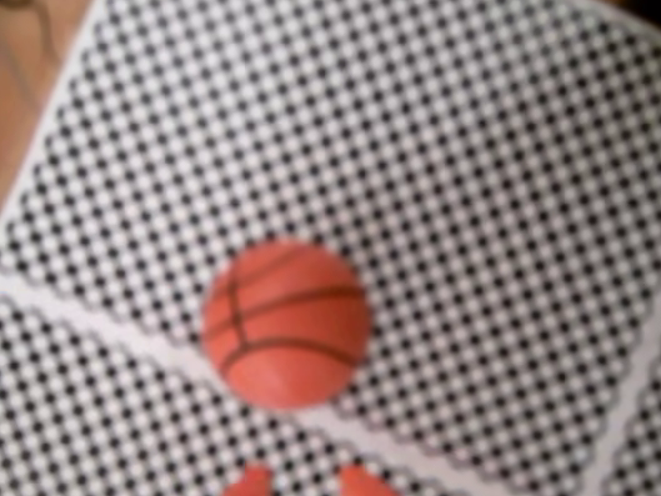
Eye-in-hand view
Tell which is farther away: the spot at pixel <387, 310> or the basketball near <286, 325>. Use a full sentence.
For the spot at pixel <387, 310> versus the basketball near <286, 325>, the deeper object is the spot at pixel <387, 310>.

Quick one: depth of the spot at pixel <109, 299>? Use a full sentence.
In this image, the depth of the spot at pixel <109, 299> is roughly 184 millimeters.

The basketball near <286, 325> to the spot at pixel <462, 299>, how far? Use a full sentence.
A straight line from the basketball near <286, 325> to the spot at pixel <462, 299> would be 99 millimeters long.

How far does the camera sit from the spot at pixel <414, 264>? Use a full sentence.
The spot at pixel <414, 264> has a depth from the camera of 184 millimeters.

